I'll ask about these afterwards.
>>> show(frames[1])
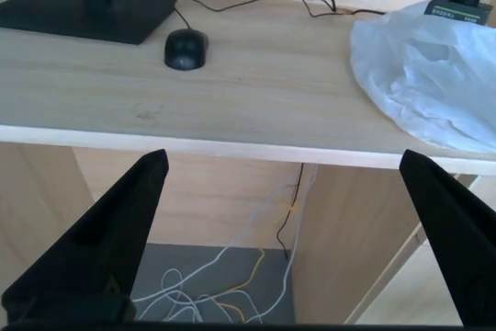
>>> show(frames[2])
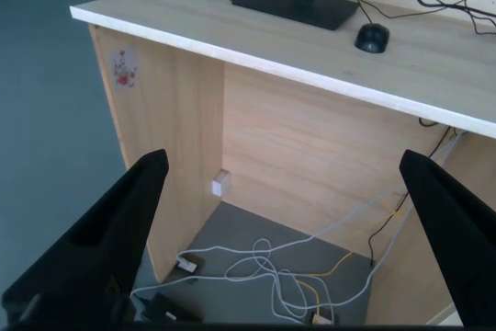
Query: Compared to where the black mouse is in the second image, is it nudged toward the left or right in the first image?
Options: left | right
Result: left
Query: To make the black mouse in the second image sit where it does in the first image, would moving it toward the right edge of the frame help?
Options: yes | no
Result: no
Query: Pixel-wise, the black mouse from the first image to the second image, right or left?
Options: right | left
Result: right
